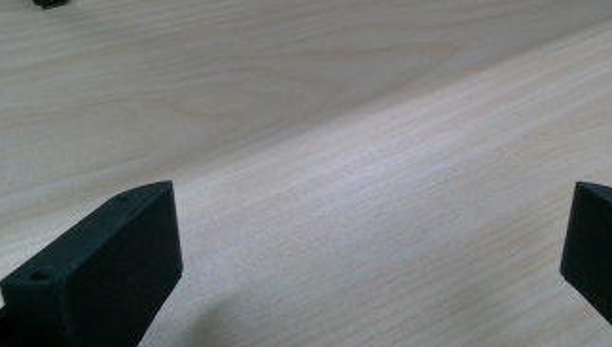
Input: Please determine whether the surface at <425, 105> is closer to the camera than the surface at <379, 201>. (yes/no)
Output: no
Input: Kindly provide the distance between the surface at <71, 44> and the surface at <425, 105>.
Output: roughly 0.148 metres
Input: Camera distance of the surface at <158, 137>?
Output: roughly 0.148 metres
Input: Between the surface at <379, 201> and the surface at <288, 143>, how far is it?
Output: roughly 0.039 metres
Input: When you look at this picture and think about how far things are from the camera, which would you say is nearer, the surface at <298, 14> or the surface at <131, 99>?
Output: the surface at <131, 99>
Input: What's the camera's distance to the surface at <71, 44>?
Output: roughly 0.175 metres
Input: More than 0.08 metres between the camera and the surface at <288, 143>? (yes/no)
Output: yes
